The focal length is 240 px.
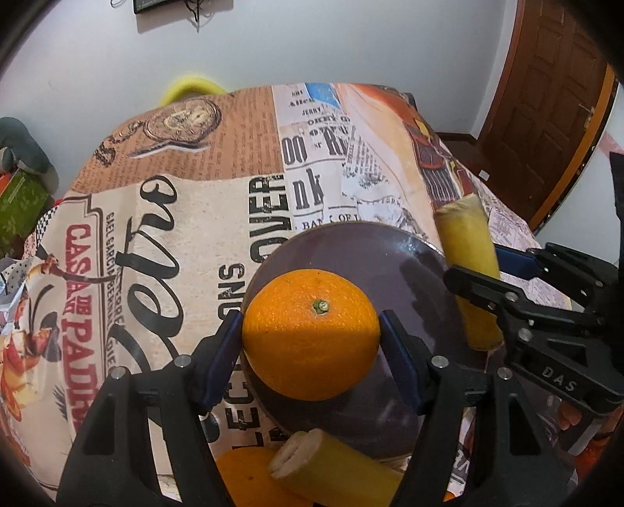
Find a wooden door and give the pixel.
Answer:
(553, 97)

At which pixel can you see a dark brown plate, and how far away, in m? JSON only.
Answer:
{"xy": [390, 257], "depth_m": 0.201}

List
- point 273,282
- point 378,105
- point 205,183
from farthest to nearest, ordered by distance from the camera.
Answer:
point 378,105 → point 205,183 → point 273,282

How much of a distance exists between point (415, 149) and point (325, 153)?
0.129m

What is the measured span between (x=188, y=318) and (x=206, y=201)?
0.132m

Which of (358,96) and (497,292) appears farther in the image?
(358,96)

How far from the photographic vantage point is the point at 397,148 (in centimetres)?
28.9

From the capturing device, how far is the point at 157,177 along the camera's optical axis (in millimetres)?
230

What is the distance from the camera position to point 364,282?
0.189 m

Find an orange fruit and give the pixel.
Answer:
(241, 475)

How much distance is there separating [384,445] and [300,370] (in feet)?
0.293

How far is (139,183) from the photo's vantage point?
22.9cm

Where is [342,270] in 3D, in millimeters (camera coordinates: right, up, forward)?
(24, -16, 192)

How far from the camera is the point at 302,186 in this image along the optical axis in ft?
0.866

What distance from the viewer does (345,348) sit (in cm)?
9.1

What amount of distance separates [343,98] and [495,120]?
1893mm

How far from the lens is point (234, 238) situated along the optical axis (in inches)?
8.65

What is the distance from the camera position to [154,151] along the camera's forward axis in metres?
0.252

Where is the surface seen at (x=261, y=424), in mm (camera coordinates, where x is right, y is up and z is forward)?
(-34, -115, 127)
